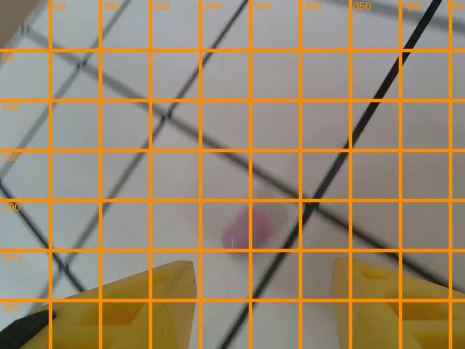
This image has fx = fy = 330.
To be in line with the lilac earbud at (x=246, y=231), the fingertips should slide 0.6 cm to the left.
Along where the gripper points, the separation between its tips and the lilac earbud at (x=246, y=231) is 4.7 cm.
